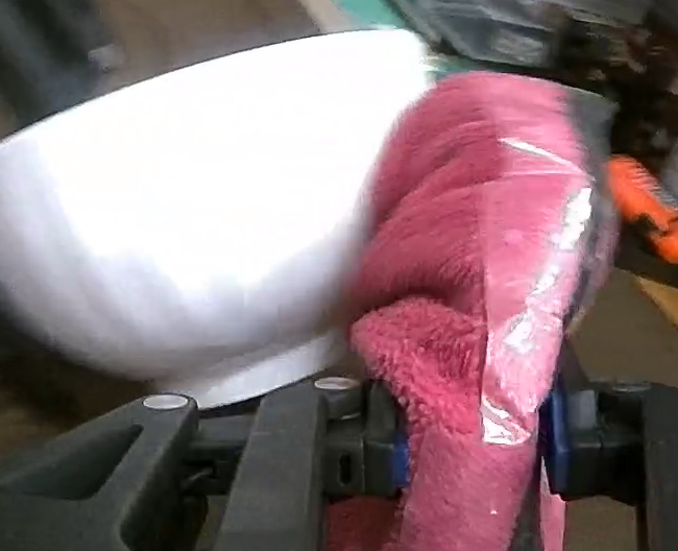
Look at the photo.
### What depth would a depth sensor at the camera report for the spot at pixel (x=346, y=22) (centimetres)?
40.3

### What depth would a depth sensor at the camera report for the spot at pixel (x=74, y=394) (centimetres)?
20.4

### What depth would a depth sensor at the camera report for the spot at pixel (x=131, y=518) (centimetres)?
7.4

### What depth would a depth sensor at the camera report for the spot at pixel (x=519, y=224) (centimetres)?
11.6

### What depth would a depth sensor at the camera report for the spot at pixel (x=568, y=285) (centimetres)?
11.5

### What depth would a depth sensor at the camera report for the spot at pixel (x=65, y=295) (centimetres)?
15.5

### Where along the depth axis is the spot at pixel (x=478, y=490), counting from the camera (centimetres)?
10.1

